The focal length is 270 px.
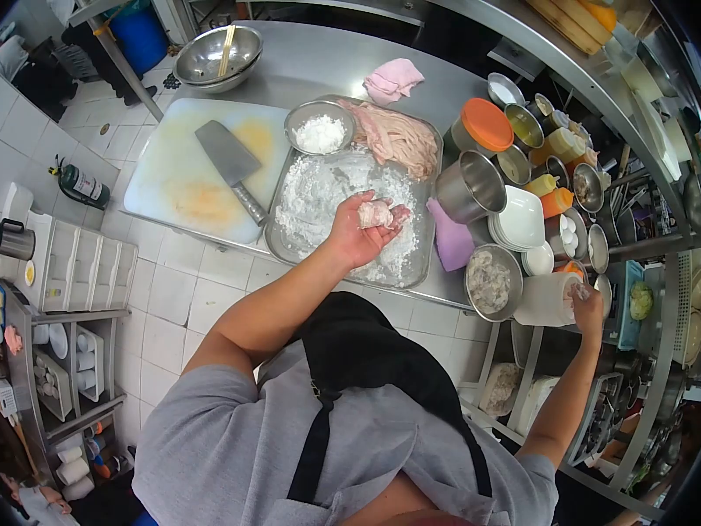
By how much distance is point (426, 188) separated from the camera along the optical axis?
0.619 metres

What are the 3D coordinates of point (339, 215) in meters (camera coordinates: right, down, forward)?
(-0.017, -0.072, 0.407)

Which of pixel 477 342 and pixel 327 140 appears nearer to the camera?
pixel 327 140

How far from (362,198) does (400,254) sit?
0.682 ft

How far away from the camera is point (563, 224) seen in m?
0.605

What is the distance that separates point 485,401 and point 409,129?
1.321 meters

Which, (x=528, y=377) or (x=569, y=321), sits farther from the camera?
(x=528, y=377)

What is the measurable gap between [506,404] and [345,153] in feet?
5.313

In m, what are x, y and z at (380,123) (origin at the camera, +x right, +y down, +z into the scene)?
(0.073, -0.332, 0.581)

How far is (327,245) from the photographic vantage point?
0.403 metres

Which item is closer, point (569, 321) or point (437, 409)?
point (437, 409)

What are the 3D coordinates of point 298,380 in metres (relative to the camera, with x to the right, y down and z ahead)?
(-0.053, 0.123, 0.260)

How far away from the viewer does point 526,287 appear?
54.3 centimetres

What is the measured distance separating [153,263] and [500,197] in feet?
5.601

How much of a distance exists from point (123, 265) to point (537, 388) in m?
2.263

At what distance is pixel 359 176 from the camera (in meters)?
0.595

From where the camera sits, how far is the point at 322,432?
191 mm

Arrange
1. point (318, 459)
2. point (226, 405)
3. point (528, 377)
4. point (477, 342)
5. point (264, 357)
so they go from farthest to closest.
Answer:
point (477, 342) → point (528, 377) → point (264, 357) → point (226, 405) → point (318, 459)

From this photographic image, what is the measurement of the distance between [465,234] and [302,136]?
446 millimetres

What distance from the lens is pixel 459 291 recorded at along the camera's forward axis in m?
0.609

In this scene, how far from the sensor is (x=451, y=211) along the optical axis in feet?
1.866

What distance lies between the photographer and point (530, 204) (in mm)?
559

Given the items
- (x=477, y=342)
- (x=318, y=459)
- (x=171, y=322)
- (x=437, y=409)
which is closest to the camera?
(x=318, y=459)
